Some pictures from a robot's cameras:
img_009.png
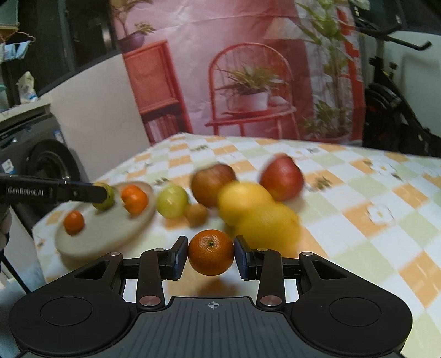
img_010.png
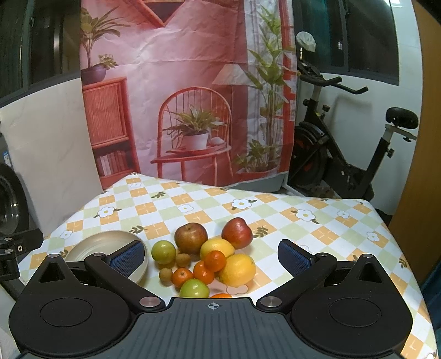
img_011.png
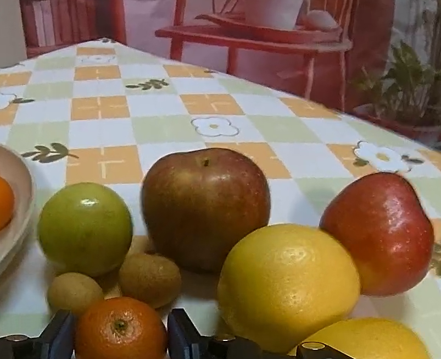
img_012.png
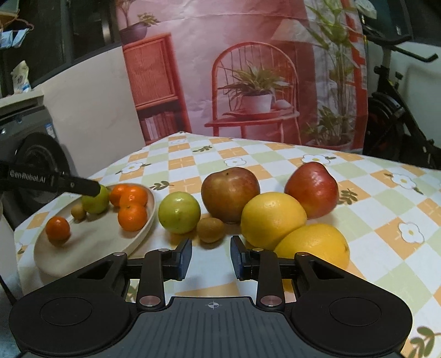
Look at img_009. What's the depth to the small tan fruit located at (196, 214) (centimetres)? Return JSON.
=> {"estimate_cm": 26.2}
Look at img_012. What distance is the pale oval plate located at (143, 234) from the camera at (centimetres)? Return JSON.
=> {"estimate_cm": 21.3}
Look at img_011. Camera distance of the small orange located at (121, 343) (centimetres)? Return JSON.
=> {"estimate_cm": 12.1}
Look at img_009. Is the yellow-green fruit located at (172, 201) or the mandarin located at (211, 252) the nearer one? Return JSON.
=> {"estimate": "mandarin"}
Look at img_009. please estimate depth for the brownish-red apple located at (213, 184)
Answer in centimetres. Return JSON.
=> {"estimate_cm": 26.2}
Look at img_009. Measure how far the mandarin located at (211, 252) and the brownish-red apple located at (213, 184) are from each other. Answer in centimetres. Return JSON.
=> {"estimate_cm": 14.1}
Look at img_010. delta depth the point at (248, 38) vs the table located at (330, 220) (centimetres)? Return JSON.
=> {"estimate_cm": 41.8}
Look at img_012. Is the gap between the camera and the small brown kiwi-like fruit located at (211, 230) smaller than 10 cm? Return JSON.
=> {"estimate": false}
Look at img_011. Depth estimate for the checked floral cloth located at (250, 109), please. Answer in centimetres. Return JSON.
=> {"estimate_cm": 40.9}
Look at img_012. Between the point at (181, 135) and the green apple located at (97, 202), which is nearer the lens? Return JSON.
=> {"estimate": "green apple located at (97, 202)"}
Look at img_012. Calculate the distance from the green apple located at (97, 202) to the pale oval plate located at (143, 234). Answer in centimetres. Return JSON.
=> {"estimate_cm": 12.2}
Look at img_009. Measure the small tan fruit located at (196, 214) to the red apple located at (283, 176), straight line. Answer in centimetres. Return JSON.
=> {"estimate_cm": 11.8}
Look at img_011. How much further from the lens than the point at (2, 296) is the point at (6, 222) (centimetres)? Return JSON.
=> {"estimate_cm": 2.9}
